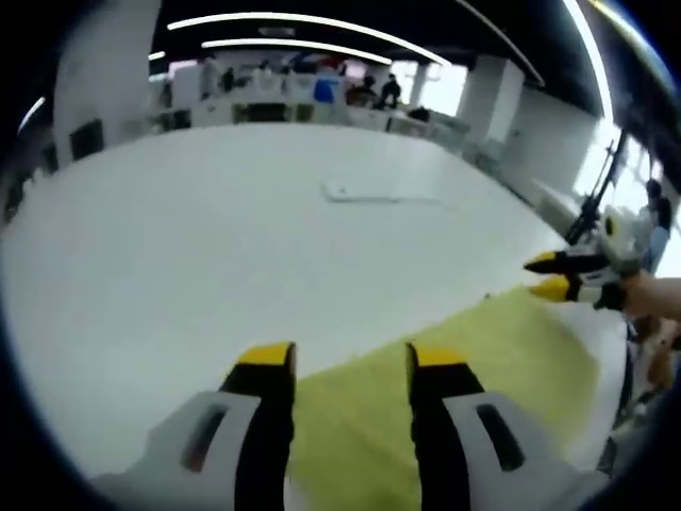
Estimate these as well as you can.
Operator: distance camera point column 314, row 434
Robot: 107 millimetres
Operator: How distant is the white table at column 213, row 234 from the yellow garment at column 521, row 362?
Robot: 377 millimetres
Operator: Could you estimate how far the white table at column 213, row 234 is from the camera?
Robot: 231 millimetres
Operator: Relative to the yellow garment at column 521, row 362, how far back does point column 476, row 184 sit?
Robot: 447 millimetres
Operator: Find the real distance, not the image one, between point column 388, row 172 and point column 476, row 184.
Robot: 338 millimetres
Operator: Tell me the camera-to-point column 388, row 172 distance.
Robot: 486 millimetres
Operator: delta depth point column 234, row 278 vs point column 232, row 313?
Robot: 27 millimetres
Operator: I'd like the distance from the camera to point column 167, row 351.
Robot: 121 millimetres
